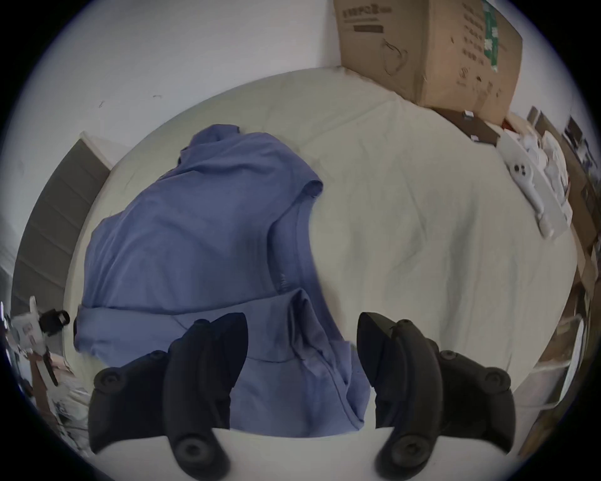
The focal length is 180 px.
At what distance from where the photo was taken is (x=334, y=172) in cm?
21.9

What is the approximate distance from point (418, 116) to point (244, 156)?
1.263ft

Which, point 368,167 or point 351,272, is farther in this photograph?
point 368,167

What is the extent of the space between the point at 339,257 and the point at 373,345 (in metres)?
0.096

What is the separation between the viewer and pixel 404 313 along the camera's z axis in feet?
0.452

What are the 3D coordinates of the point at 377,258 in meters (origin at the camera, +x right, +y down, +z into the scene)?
(0.077, 0.018, 0.165)

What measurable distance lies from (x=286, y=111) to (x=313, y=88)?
0.589ft

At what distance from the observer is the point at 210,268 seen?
0.598 ft

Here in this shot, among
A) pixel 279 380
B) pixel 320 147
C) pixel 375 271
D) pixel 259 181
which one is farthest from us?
pixel 320 147

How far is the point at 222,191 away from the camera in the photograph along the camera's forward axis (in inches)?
8.98

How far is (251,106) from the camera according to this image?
372 millimetres

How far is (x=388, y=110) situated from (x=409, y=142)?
126 millimetres

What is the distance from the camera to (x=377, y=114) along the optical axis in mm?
280

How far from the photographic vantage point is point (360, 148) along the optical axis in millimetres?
235

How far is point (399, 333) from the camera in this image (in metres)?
0.067

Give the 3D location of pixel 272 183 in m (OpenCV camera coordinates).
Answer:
(-0.035, -0.071, 0.211)

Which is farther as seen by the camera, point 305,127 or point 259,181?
point 305,127

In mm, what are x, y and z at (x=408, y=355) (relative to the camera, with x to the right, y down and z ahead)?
(44, 46, 53)

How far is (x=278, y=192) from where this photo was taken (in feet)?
0.673

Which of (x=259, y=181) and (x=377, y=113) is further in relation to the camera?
(x=377, y=113)

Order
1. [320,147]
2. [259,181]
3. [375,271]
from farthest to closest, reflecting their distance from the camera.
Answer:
1. [320,147]
2. [259,181]
3. [375,271]

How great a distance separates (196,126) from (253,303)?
512mm

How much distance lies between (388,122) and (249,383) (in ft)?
1.449
